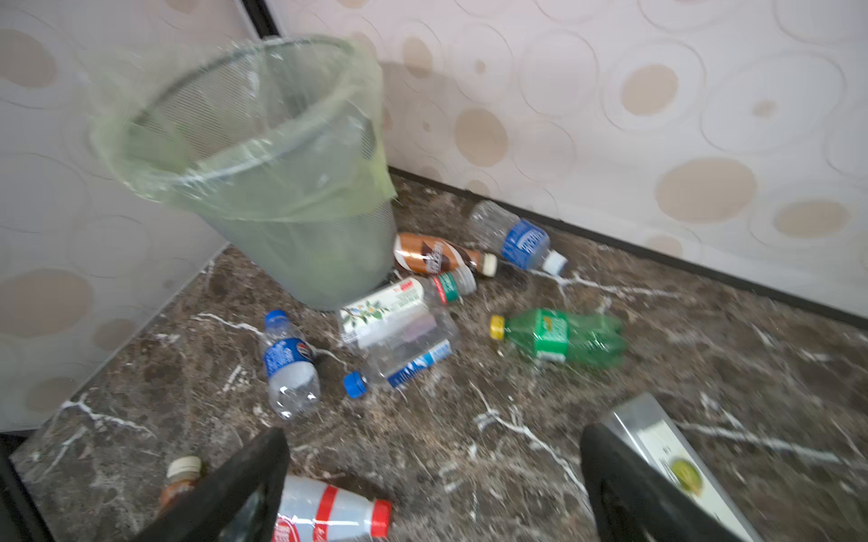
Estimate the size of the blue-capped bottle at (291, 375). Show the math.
Physical size ≈ 15.1 cm
Edge pixels: (281, 310), (297, 414)
Size in pixels = sqrt((297 - 281)^2 + (414 - 310)^2) = 105 px
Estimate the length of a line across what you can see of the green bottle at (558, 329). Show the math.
Physical size ≈ 5.9 cm
Edge pixels: (555, 361), (560, 312)
Size in pixels = sqrt((560 - 555)^2 + (361 - 312)^2) = 49 px
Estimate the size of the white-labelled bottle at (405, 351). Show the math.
Physical size ≈ 16.1 cm
Edge pixels: (345, 389), (454, 322)
Size in pixels = sqrt((454 - 345)^2 + (389 - 322)^2) = 128 px
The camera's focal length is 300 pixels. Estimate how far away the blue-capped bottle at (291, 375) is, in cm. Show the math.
Depth = focal length * physical size / size in pixels = 300 * 15.1 / 105 = 43.1 cm
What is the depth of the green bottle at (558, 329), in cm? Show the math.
Depth = focal length * physical size / size in pixels = 300 * 5.9 / 49 = 36.1 cm
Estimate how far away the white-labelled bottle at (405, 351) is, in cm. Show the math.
Depth = focal length * physical size / size in pixels = 300 * 16.1 / 128 = 37.7 cm
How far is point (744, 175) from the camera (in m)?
0.378
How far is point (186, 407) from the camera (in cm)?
44.5
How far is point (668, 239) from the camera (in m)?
0.487
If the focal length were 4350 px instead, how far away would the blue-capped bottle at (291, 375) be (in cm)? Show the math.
Depth = focal length * physical size / size in pixels = 4350 * 15.1 / 105 = 625.6 cm
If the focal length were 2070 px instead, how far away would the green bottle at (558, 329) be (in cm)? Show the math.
Depth = focal length * physical size / size in pixels = 2070 * 5.9 / 49 = 249.2 cm
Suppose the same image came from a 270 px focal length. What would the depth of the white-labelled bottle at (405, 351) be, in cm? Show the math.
Depth = focal length * physical size / size in pixels = 270 * 16.1 / 128 = 34.0 cm
